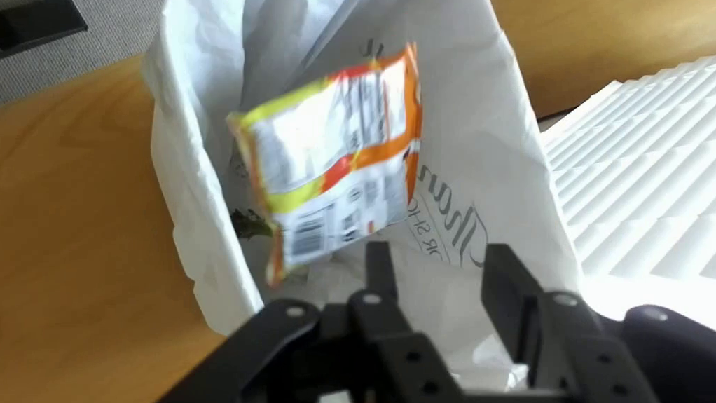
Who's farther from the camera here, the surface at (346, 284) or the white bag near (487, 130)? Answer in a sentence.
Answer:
The surface at (346, 284) is farther.
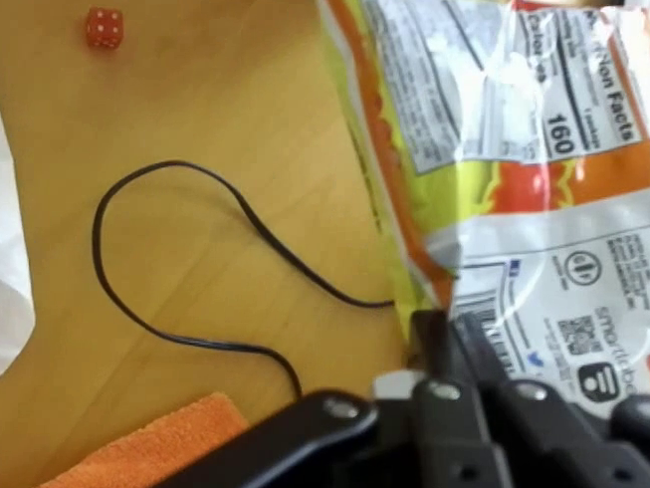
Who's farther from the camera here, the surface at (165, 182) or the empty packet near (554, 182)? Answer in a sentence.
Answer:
The surface at (165, 182) is farther.
